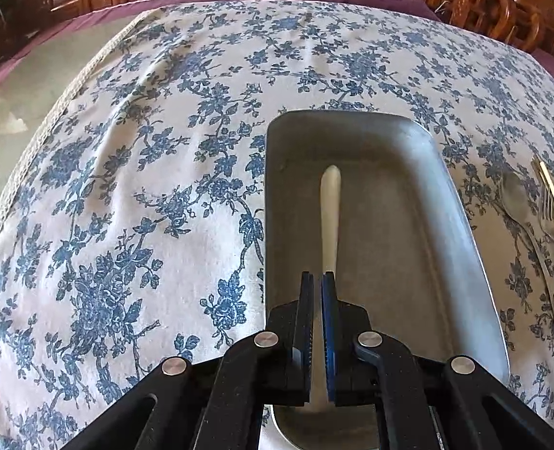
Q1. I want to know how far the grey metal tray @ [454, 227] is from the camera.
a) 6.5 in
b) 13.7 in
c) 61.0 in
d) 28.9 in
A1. a

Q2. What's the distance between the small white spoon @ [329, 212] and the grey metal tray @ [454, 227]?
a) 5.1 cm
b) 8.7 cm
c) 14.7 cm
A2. b

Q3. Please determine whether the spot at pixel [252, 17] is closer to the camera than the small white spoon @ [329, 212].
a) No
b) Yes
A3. a

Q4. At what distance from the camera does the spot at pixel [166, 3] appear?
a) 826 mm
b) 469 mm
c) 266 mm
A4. a

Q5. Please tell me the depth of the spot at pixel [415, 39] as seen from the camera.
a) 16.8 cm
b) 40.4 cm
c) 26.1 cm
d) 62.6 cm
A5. b

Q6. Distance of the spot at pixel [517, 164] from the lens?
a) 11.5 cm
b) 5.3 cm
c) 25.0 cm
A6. c

